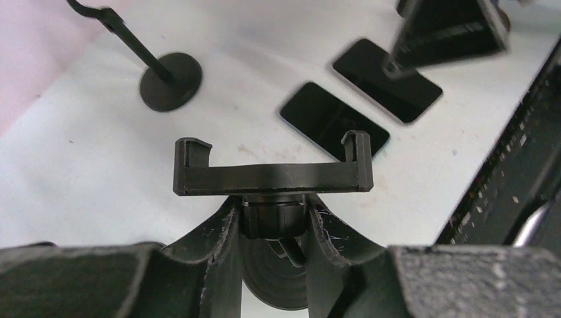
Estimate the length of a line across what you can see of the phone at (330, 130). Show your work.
Physical span ≈ 7.0 cm
Opposite edges: (319, 147), (347, 105)
Span in pixels = √((347 − 319)² + (147 − 105)²) = 50 px
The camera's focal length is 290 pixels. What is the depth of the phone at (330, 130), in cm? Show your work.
Depth = focal length × physical span / span in pixels = 290 × 7.0 / 50 = 40.6 cm
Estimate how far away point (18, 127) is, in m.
0.535
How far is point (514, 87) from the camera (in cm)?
34.8
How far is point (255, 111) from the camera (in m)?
0.422
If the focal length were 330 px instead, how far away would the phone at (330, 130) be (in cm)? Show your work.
Depth = focal length × physical span / span in pixels = 330 × 7.0 / 50 = 46.2 cm
